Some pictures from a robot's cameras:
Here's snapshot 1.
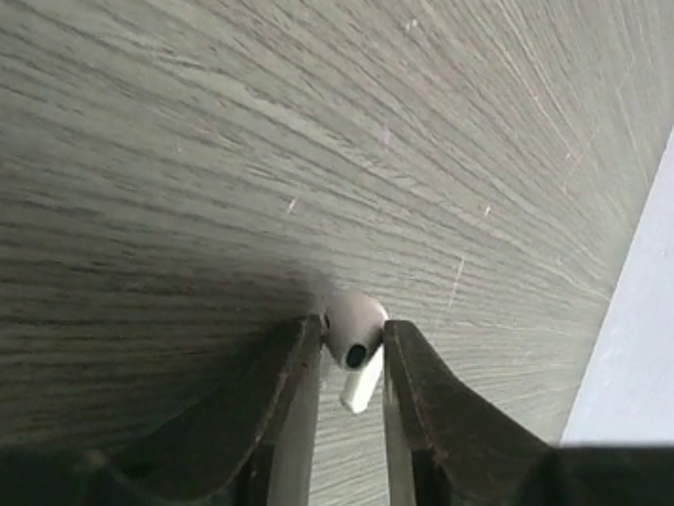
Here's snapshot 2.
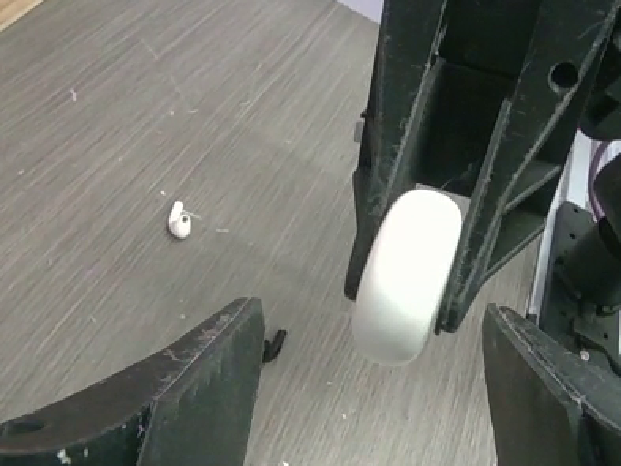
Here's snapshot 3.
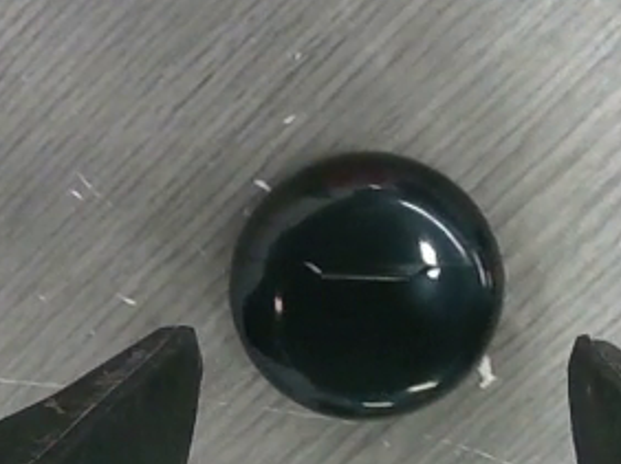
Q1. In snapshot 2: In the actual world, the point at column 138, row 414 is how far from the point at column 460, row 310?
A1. 10.6 cm

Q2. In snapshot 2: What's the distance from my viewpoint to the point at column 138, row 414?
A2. 8.1 cm

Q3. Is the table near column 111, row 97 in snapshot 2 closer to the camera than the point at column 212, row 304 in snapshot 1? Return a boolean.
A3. false

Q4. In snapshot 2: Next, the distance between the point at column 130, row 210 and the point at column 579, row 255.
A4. 35.1 cm

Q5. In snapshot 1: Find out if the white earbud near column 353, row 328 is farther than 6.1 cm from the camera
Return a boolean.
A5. true

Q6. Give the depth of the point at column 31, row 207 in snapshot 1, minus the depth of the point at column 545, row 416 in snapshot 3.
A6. -8.5 cm

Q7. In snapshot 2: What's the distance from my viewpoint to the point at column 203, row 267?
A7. 42.7 cm

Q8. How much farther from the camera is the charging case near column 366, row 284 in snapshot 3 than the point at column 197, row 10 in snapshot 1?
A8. 4.9 cm

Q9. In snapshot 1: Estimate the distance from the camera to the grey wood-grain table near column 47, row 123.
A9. 8.5 cm

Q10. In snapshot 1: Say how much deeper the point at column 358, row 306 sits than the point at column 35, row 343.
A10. 5.9 cm

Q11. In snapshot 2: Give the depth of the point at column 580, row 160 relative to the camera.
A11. 65.6 cm

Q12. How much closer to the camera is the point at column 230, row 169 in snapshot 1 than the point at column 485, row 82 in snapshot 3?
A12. 4.3 cm

